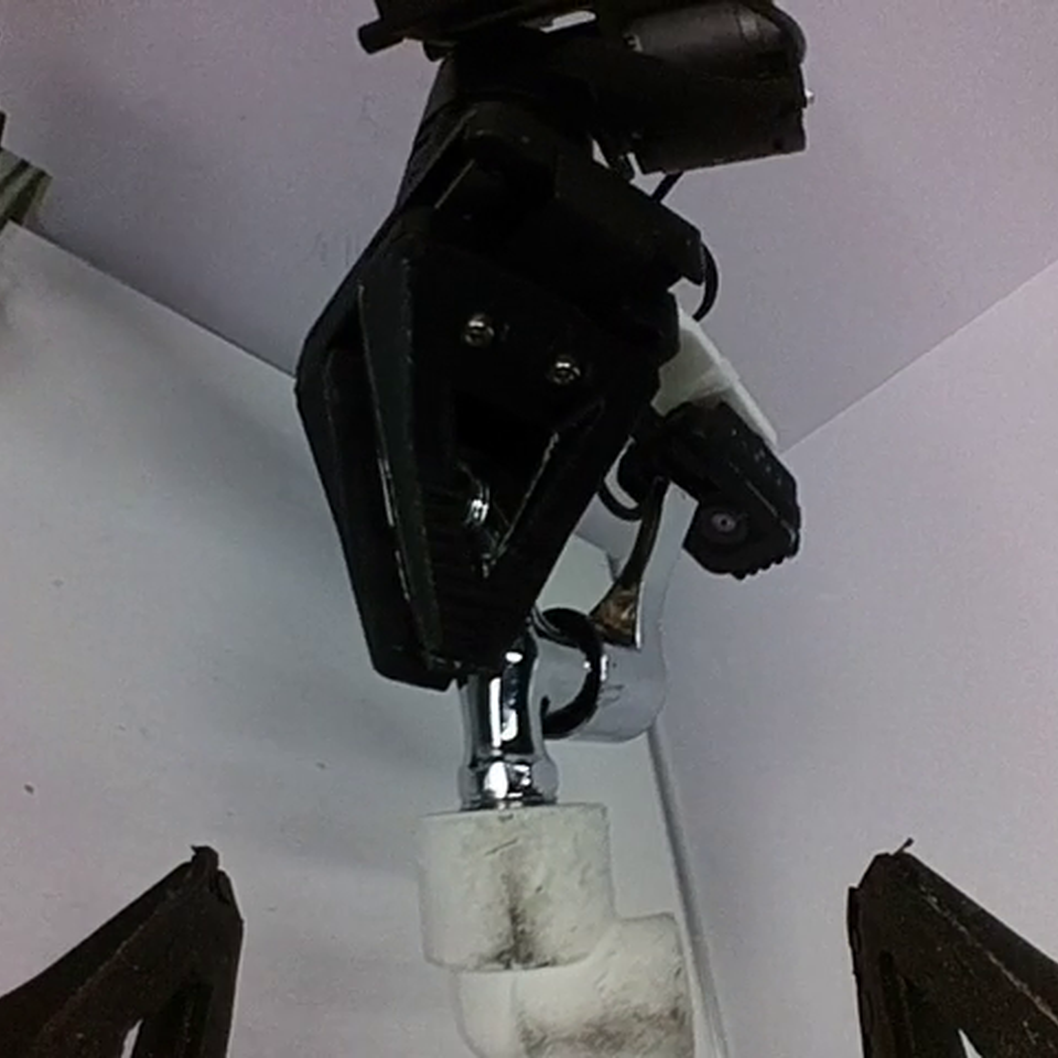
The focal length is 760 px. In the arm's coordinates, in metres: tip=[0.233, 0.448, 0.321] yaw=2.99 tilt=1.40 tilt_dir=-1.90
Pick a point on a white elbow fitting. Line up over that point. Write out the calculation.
White elbow fitting: at (527, 915)
Spot straight below the gripper: (40, 1026)
Error right in the image ~ 0.017 m
Error up in the image ~ 0.010 m
Image right, in the arm's axes = (cos(yaw), sin(yaw)) = (cos(2.99), sin(2.99)) = (-0.989, 0.151)
Image up, in the arm's axes = (-sin(yaw), cos(yaw)) = (-0.151, -0.989)
Move = error right * image right + error up * image up = 0.017 * (-0.989, 0.151) + 0.010 * (-0.151, -0.989) = (-0.018, -0.007) m
New position = tip + move = (0.233, 0.448) + (-0.018, -0.007) = (0.215, 0.441) m
Length of the move = sqrt((-0.018)**2 + (-0.007)**2) = 0.019 m
Lined up already (within 0.02 m)? 0.019 < 0.02, so yes
